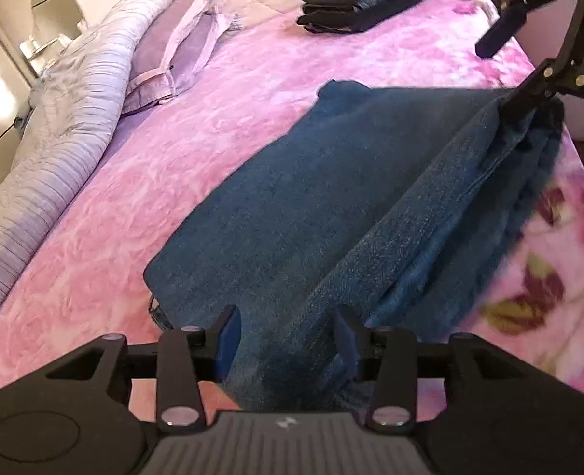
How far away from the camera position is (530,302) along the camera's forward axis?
0.171 metres

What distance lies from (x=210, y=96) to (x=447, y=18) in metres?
0.490

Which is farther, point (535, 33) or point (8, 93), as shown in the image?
point (8, 93)

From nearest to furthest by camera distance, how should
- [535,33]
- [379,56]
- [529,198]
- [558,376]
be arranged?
[558,376] < [529,198] < [379,56] < [535,33]

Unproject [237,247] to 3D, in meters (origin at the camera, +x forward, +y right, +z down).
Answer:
(0.241, -0.036, 0.006)

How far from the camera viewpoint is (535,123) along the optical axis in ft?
0.734

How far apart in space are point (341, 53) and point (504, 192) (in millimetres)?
455

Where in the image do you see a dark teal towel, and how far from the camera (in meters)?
[293,187], 0.260 meters

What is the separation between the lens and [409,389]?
0.070 m

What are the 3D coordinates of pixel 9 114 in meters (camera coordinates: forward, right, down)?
(1.586, -1.693, -0.724)

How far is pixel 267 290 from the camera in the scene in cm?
21.0

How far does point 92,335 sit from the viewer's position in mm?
345

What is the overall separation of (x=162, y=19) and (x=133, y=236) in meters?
0.761

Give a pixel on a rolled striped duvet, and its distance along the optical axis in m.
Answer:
(51, 149), 0.675 m

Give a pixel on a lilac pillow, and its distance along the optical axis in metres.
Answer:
(182,47), 0.878 metres

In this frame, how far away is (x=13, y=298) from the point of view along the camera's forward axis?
0.502 m

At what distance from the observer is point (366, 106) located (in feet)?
1.051

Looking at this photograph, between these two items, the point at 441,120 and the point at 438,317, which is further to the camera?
the point at 441,120

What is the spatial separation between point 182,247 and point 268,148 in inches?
4.50

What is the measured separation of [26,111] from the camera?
1.436 metres
